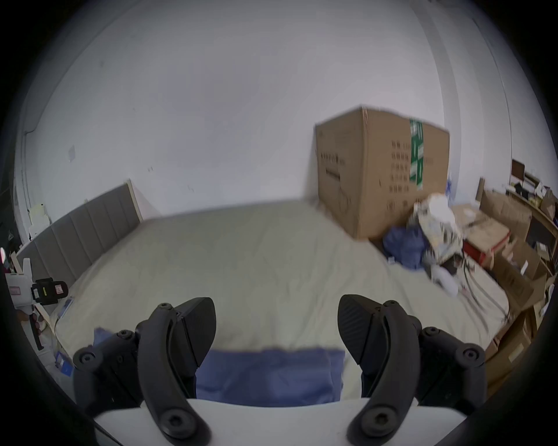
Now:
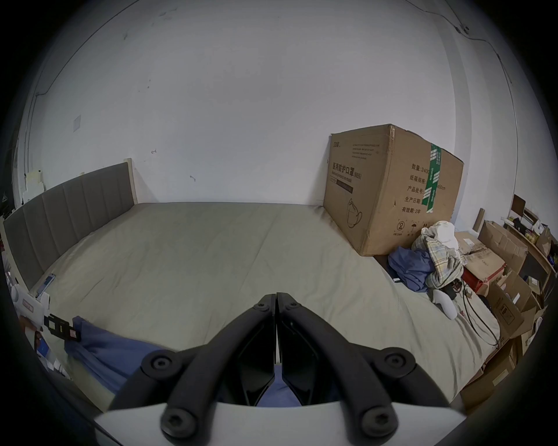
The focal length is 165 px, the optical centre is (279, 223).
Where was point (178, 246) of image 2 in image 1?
[184, 254]
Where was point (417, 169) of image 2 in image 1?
[398, 147]
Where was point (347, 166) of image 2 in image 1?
[332, 154]
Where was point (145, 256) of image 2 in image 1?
[155, 268]
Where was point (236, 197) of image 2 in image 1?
[234, 200]
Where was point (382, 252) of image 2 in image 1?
[376, 234]
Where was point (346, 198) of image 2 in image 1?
[335, 185]
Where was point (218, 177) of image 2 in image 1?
[214, 184]
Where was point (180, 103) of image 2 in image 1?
[166, 121]
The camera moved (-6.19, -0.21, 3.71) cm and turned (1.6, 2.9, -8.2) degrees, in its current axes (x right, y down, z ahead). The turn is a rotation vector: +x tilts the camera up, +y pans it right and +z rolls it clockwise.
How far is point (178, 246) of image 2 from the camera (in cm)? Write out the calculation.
In image 1: (184, 254)
Lens distortion: too large to triangulate
Estimated depth ≈ 56.5 cm
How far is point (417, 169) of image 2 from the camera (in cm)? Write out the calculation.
In image 1: (398, 147)
Lens distortion: too large to triangulate
Estimated depth ≈ 44.2 cm
